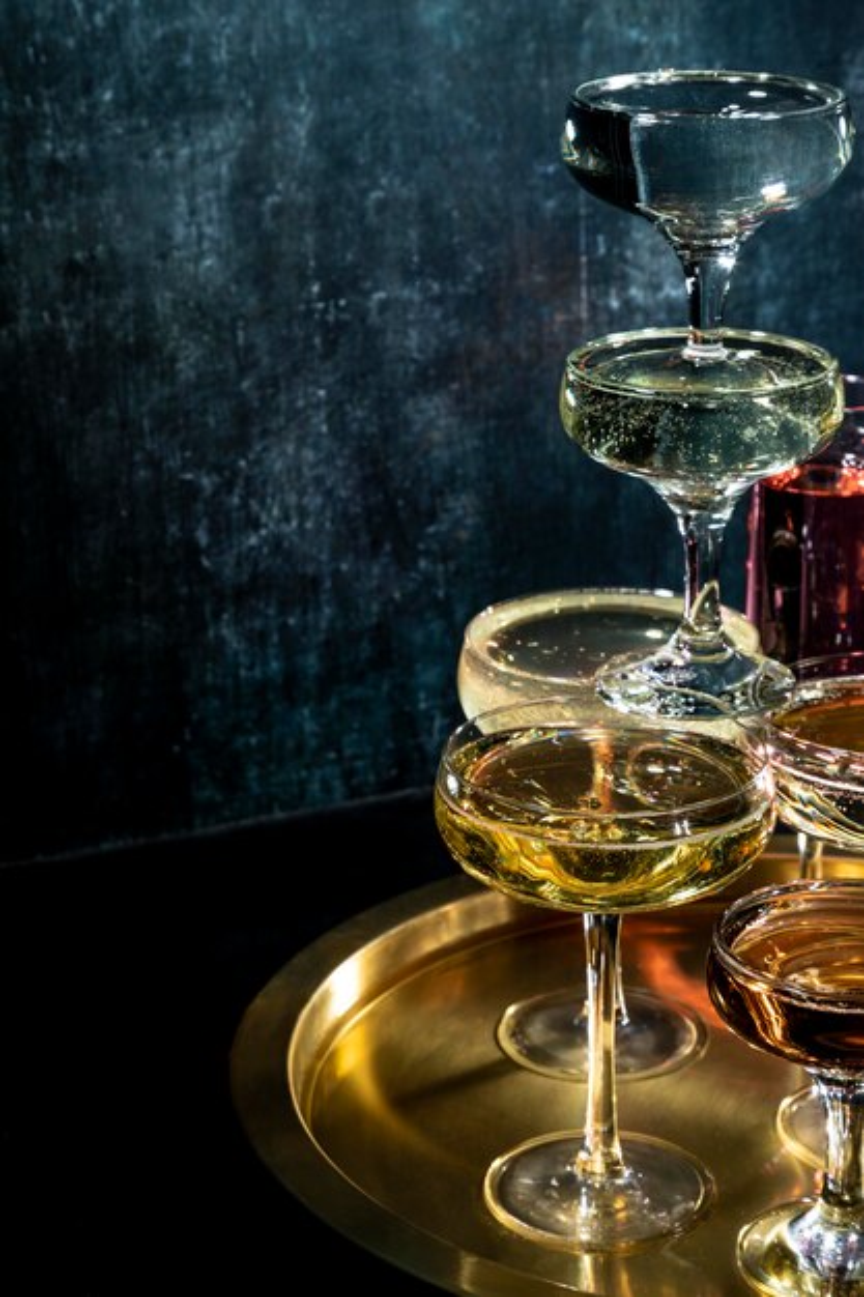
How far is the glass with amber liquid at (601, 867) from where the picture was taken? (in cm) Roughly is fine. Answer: 95
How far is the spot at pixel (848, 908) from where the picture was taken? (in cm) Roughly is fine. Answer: 97
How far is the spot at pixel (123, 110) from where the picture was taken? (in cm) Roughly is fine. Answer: 137
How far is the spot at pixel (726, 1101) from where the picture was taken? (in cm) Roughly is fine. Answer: 108
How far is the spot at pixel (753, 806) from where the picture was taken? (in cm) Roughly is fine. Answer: 96
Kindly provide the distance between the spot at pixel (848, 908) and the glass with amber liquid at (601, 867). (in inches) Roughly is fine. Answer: 3
